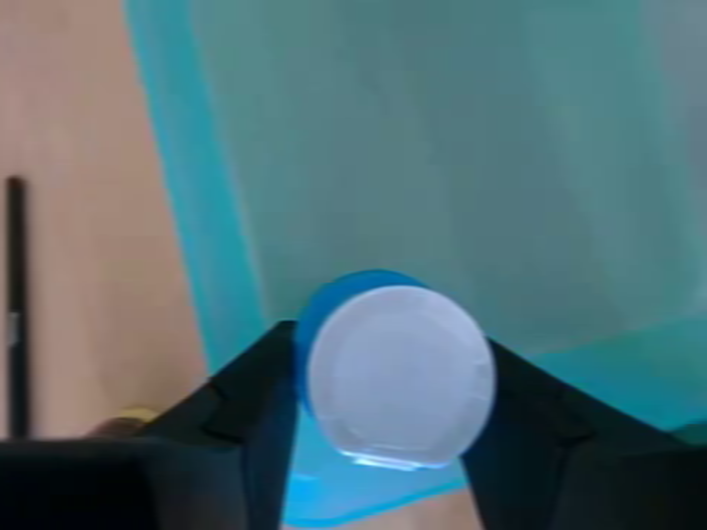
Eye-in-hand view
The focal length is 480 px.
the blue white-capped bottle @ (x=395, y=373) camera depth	0.06 m
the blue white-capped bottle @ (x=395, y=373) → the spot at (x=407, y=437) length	0.01 m
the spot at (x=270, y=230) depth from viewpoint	0.18 m
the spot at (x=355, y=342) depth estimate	0.07 m
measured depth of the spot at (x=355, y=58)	0.18 m
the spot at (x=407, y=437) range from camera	0.07 m
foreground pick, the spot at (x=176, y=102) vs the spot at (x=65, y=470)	the spot at (x=65, y=470)
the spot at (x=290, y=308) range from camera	0.17 m
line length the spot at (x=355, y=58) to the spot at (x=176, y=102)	0.07 m
